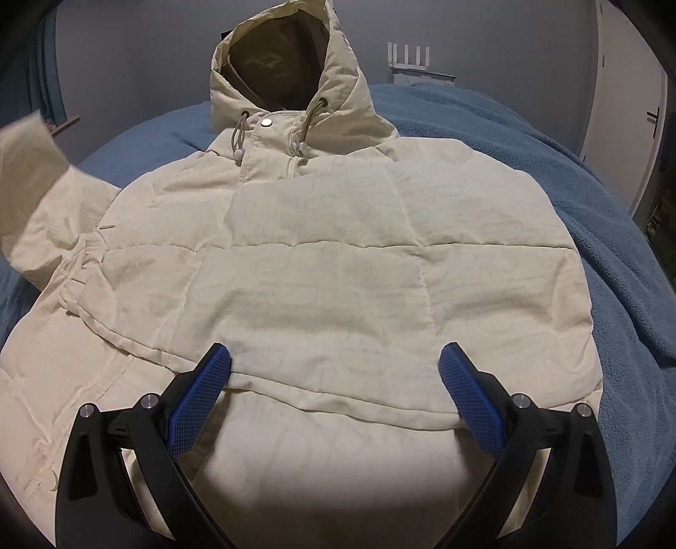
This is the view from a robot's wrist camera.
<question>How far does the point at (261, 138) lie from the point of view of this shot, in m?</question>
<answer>0.271 m</answer>
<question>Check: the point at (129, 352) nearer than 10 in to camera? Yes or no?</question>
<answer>yes</answer>
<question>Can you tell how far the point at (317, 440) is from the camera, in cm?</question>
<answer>8.8 cm</answer>
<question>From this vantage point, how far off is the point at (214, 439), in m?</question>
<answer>0.089 m</answer>
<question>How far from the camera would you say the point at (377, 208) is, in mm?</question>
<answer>169 mm</answer>
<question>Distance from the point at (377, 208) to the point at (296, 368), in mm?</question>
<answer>114 mm</answer>
